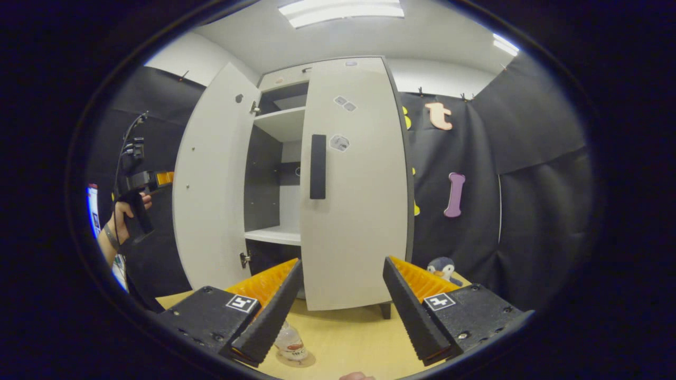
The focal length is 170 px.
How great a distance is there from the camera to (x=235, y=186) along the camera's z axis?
0.466m

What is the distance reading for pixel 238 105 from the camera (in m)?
0.405

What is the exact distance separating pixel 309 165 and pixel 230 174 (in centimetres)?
27.9

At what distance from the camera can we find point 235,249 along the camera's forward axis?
0.448 meters

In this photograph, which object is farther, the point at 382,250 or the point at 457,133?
the point at 457,133

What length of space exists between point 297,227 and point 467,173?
1.054m

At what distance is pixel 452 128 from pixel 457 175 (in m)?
0.369

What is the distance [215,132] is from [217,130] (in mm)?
10

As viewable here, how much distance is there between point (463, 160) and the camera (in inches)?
33.30

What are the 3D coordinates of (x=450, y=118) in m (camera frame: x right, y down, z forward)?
(0.767, -0.593, 0.879)

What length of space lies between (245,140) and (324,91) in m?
0.317

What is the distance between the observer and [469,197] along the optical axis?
836mm

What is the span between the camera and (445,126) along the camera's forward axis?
883mm

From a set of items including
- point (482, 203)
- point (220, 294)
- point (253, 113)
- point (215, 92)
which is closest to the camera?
point (220, 294)

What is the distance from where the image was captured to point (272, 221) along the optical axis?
0.722 m

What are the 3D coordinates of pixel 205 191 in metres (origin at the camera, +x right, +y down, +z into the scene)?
(-0.347, -0.006, 0.341)

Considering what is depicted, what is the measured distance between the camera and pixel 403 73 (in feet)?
3.467

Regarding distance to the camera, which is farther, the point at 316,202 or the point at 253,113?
the point at 253,113

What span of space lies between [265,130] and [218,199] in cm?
38.8

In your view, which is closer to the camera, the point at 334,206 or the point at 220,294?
the point at 220,294

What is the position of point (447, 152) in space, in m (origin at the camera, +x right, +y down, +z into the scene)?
(0.670, -0.294, 0.873)

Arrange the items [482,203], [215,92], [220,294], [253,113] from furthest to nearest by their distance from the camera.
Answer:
1. [482,203]
2. [253,113]
3. [215,92]
4. [220,294]

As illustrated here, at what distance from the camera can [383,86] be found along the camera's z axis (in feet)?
1.374
